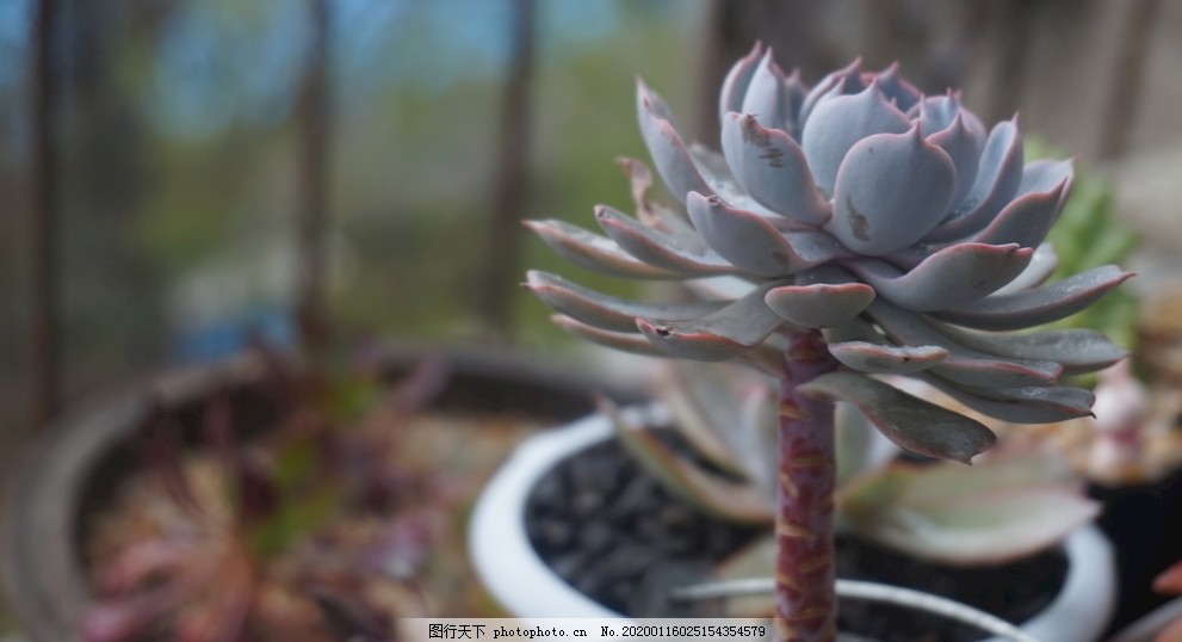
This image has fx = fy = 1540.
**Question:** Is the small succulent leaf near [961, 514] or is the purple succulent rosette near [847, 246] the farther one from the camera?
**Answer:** The small succulent leaf.

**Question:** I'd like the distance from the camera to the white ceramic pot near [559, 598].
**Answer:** Around 34.6 centimeters.

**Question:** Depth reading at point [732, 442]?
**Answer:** Around 39.2 centimeters.

